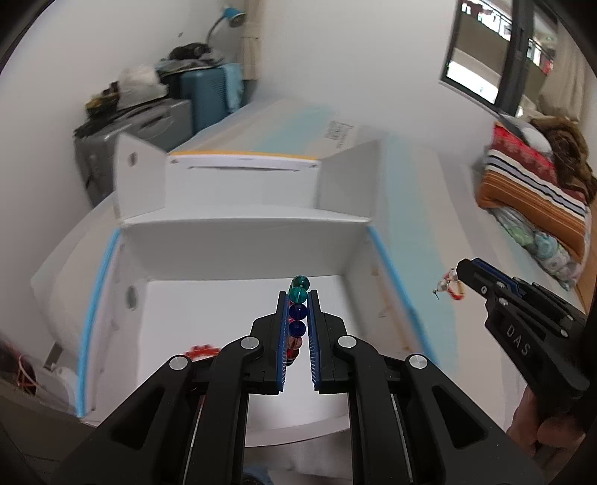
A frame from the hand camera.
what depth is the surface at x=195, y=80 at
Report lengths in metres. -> 0.687 m
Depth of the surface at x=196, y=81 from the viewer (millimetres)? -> 688 mm
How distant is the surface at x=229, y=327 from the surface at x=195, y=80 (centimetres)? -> 93.0 cm
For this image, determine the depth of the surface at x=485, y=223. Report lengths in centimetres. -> 69.9 cm
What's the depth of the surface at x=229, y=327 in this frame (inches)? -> 11.5 in
